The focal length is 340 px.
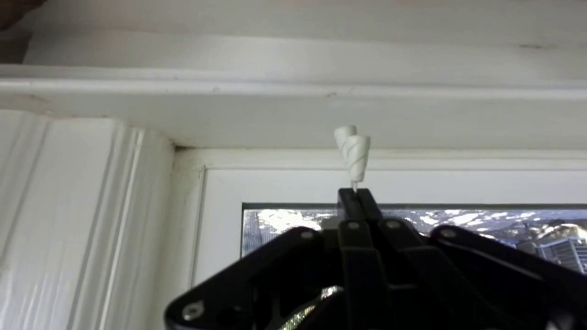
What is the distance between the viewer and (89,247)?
209mm

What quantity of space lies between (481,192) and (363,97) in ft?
0.522

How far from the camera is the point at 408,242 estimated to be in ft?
0.375

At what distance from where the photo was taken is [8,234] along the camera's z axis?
0.663 feet

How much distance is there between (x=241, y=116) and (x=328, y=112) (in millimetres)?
64

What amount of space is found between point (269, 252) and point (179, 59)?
215 millimetres

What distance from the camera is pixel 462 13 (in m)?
0.267

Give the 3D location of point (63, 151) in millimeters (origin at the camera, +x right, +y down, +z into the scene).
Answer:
(-157, -10, 228)

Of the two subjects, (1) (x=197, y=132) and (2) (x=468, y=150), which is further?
(2) (x=468, y=150)

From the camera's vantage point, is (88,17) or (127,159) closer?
(127,159)

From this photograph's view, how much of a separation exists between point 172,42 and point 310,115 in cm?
13.1

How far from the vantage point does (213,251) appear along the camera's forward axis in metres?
0.259

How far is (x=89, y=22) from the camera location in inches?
10.44

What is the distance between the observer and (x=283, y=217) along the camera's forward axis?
27.9cm

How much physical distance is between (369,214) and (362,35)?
19.8cm

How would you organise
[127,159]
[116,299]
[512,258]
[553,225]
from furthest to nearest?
1. [553,225]
2. [127,159]
3. [116,299]
4. [512,258]

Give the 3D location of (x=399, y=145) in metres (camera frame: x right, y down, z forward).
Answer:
(0.094, -0.019, 0.302)

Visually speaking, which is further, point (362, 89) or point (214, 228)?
point (214, 228)

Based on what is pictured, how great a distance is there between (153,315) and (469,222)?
0.262m

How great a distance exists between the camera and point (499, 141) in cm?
30.3

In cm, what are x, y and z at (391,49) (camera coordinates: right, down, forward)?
(8.4, -10.2, 29.3)

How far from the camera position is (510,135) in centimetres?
29.3

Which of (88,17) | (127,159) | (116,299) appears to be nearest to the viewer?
(116,299)
